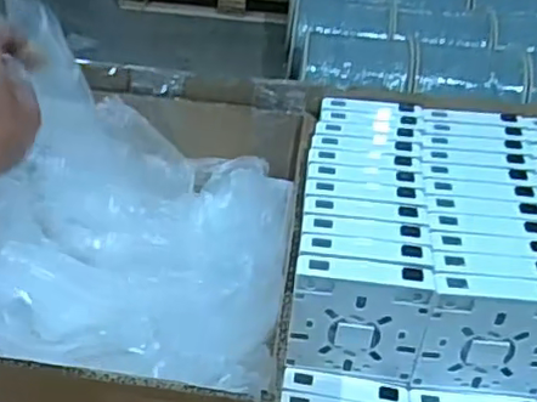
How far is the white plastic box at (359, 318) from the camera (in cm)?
47.1
